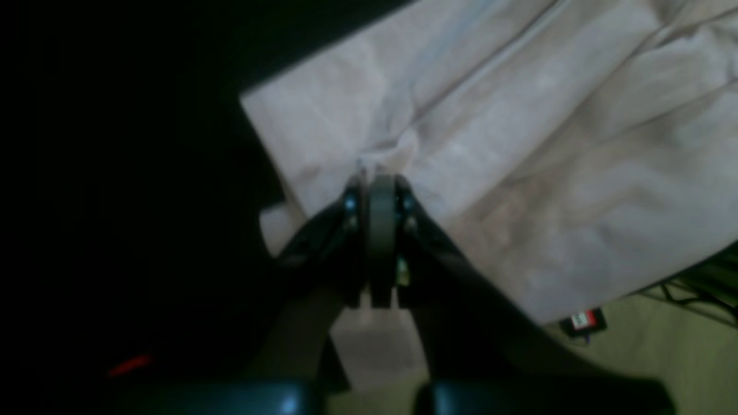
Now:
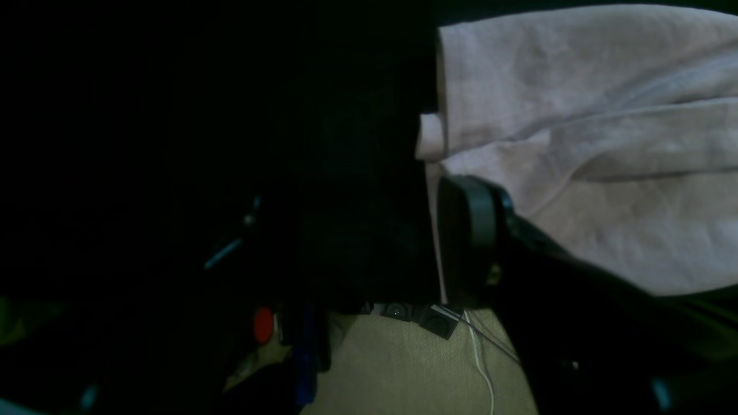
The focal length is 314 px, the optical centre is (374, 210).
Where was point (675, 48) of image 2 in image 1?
[501, 53]
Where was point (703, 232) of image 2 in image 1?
[592, 238]
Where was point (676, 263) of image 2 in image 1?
[574, 278]
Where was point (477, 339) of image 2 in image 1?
hidden
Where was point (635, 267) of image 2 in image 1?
[536, 295]
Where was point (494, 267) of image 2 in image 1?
on the gripper
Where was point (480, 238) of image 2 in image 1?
on the gripper
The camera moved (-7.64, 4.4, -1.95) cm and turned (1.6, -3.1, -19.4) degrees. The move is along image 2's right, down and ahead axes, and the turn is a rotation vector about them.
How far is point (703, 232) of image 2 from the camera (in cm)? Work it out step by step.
Same point in image 1: (592, 238)
Lens distortion: small
Without the rotation = (592, 238) rotated by (-1.6, 3.1, 19.4) degrees = (595, 325)
Shift in x = 595 − 703 = -108 px
Pixels from centre = 595 − 374 = 221 px
Depth = (focal length × move right − pixels from centre × move ahead) ÷ shift = (314 × (-7.64) − 221 × (-1.95)) ÷ (-108) = (-2398.96 − (-430.95)) ÷ (-108) = -1968.01 ÷ (-108) = 18.2 cm
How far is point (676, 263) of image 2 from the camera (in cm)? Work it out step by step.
Same point in image 1: (574, 278)
Lens distortion: small
Without the rotation = (574, 278) rotated by (-1.6, 3.1, 19.4) degrees = (563, 358)
Shift in x = 563 − 676 = -113 px
Pixels from centre = 563 − 374 = 189 px
Depth = (focal length × move right − pixels from centre × move ahead) ÷ shift = (314 × (-7.64) − 189 × (-1.95)) ÷ (-113) = (-2398.96 − (-368.55)) ÷ (-113) = -2030.41 ÷ (-113) = 18.0 cm
